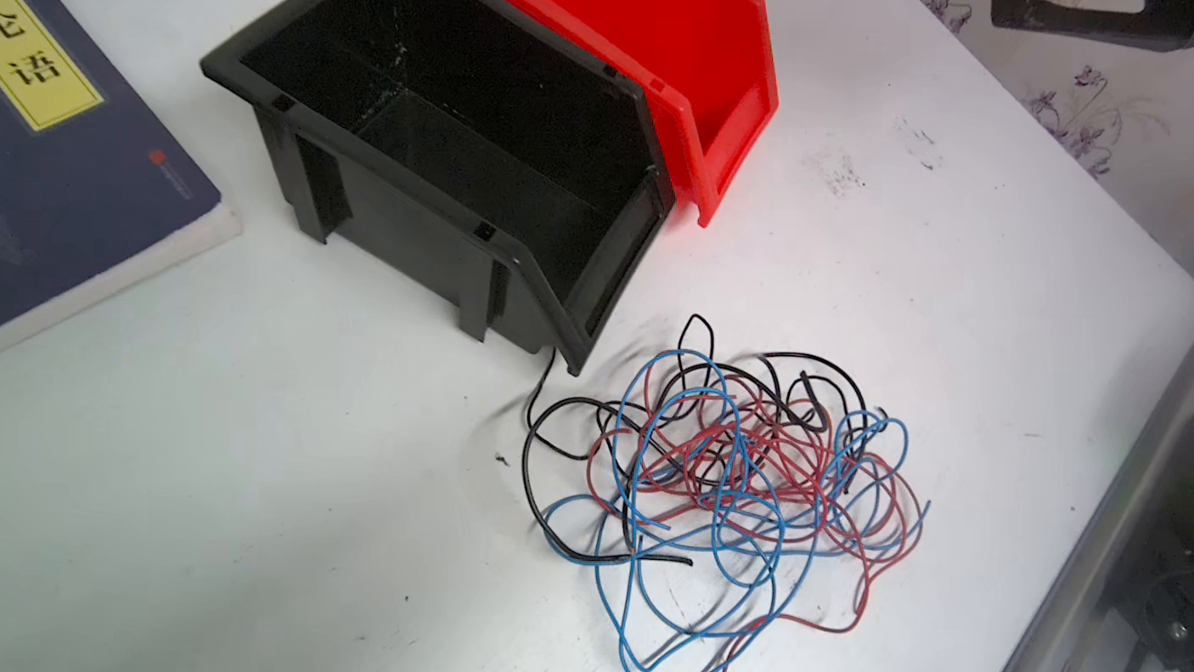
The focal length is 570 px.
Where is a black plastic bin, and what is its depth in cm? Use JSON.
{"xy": [459, 144], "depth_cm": 32.7}
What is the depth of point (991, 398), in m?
0.38
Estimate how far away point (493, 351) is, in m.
0.29
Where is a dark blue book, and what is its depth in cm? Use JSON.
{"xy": [12, 189], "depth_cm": 24.2}
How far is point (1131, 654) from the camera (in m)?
0.33
